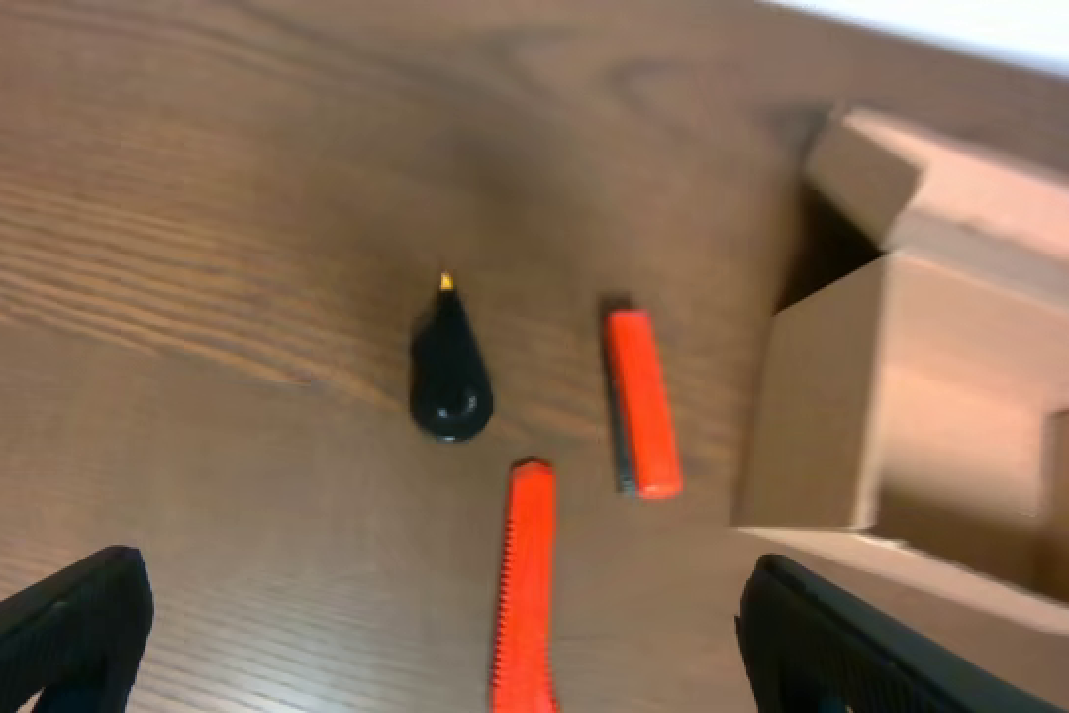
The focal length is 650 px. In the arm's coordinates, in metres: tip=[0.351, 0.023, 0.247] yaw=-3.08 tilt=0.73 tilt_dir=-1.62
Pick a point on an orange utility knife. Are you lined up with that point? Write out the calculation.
Orange utility knife: at (523, 674)
Where the gripper would land if it went straight down: (389, 547)
Gap right in the image ≈ 0.069 m
Gap up in the image ≈ -0.061 m
Image right, in the arm's axes = (cos(yaw), sin(yaw)) = (cos(-3.08), sin(-3.08)) = (-0.998, -0.062)
Image up, in the arm's axes = (-sin(yaw), cos(yaw)) = (0.062, -0.998)
Move = gap right × image right + gap up × image up = 0.069 × (-0.998, -0.062) + (-0.061) × (0.062, -0.998) = (-0.073, 0.057) m
Target = tip + move = (0.351, 0.023) + (-0.073, 0.057) = (0.278, 0.080) m
Distance to move = √((-0.073)² + 0.057²) = 0.093 m
Lined up (within 0.02 m)? 0.093 ≥ 0.02, so no
